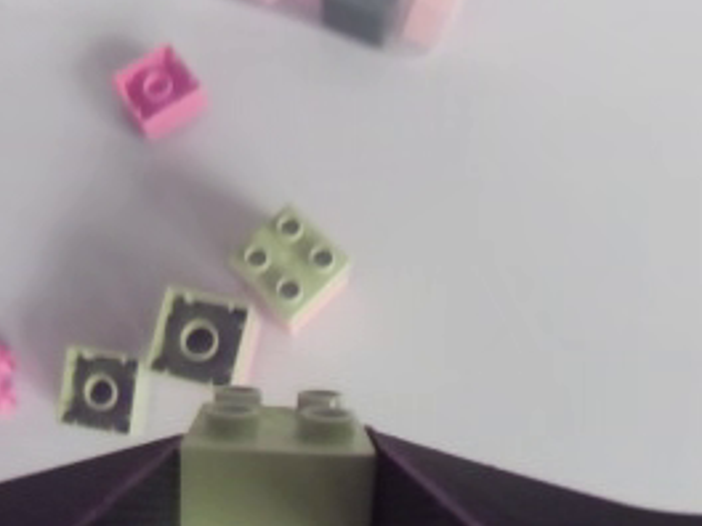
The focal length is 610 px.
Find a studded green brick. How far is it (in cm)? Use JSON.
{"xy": [293, 266], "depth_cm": 21.2}
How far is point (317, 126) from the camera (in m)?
0.27
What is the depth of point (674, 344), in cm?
23.6
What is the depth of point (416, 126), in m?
0.26
